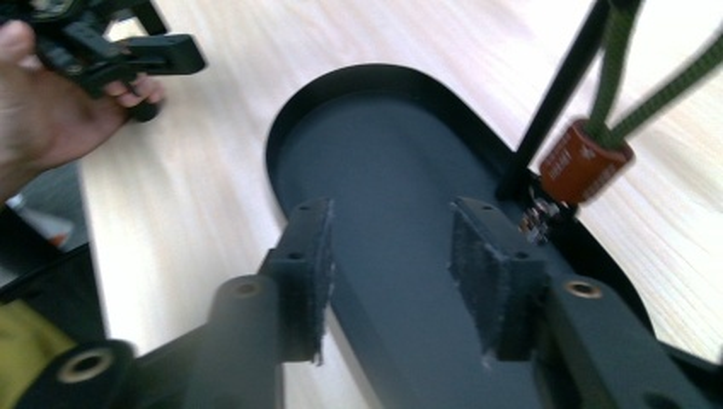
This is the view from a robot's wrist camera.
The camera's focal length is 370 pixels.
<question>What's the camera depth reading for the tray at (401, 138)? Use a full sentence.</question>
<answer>In camera coordinates, the tray at (401, 138) has a depth of 29.5 cm.</answer>
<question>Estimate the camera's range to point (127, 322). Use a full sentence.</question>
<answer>Measured from the camera, point (127, 322) is 24.3 cm away.</answer>
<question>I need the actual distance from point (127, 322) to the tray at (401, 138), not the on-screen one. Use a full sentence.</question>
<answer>Point (127, 322) and the tray at (401, 138) are 23.3 cm apart.</answer>
